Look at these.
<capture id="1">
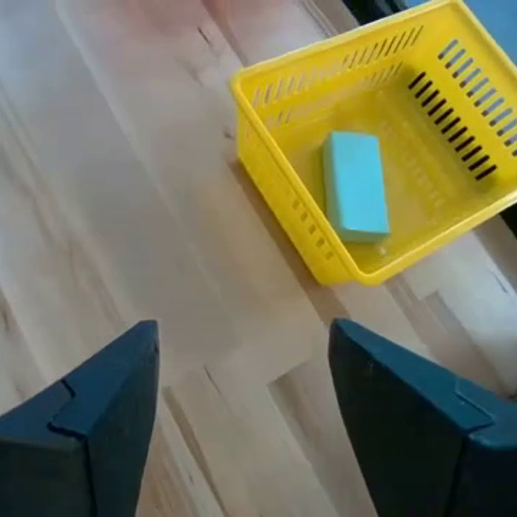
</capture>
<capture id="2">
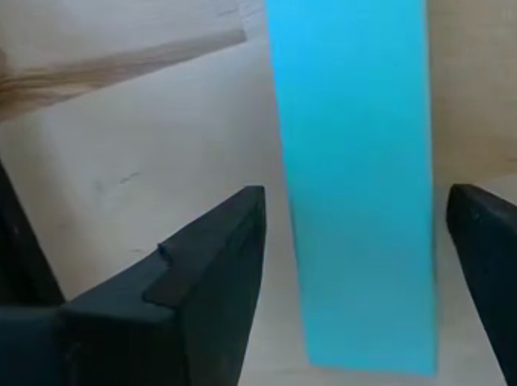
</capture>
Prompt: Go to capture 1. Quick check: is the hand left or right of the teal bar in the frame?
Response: Left.

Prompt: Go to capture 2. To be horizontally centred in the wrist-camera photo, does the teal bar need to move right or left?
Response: Left.

